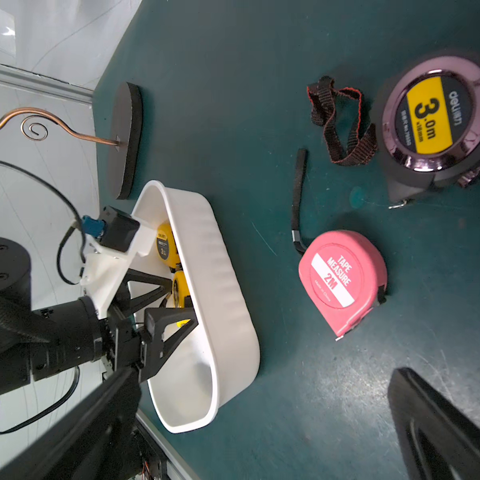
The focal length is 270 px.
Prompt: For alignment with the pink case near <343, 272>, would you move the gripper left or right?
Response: I'm going with right.

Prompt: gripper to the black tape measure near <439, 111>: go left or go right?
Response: I'm going with right.

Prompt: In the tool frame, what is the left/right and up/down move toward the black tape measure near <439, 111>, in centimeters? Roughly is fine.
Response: It's 9 cm to the right and 8 cm up.

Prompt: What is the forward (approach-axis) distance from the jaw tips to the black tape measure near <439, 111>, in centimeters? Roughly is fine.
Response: Roughly 8 cm.

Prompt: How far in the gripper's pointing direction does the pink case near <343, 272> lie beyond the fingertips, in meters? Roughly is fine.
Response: It's 0.09 m.

